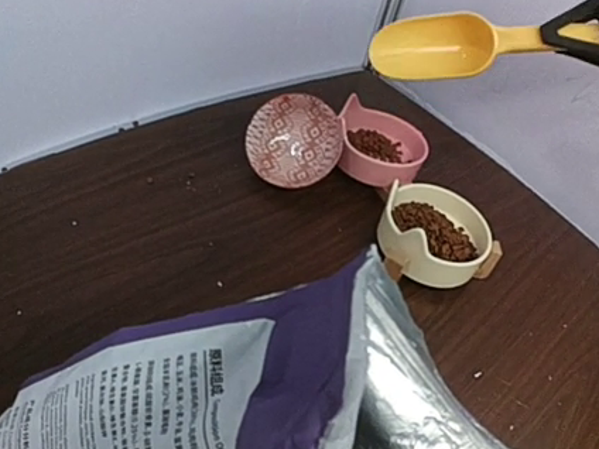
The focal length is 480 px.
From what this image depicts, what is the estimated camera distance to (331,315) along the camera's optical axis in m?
0.134

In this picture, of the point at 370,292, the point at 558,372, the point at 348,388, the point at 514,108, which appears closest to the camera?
the point at 348,388

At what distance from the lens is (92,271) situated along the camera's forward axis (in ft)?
1.444

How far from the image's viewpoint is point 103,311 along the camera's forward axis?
412 mm

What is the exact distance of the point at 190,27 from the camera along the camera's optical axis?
2.012 ft

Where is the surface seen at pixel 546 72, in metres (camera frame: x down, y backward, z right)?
(-0.253, -0.674, 0.393)

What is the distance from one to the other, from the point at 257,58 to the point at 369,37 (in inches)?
10.30

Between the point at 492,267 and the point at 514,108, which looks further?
the point at 514,108

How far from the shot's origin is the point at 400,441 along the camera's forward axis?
0.376 ft

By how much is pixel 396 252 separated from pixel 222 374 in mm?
354

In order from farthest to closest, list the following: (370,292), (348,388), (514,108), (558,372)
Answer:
(514,108) → (558,372) → (370,292) → (348,388)

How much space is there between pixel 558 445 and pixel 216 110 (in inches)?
24.15

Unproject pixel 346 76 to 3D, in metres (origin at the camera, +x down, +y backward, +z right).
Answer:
(-0.270, -0.838, 0.084)

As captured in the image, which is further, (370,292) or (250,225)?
(250,225)

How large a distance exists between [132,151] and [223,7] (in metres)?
0.243

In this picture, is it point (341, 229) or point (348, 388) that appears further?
point (341, 229)

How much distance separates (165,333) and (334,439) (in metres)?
0.103

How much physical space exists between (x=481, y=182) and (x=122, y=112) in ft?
1.740

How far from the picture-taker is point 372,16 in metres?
0.835

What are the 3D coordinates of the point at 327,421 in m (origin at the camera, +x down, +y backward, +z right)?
(0.039, -0.089, 0.005)

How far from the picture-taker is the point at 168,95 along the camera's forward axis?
66.3cm

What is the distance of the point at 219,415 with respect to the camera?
0.135m

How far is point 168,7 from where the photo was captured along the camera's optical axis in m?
0.570
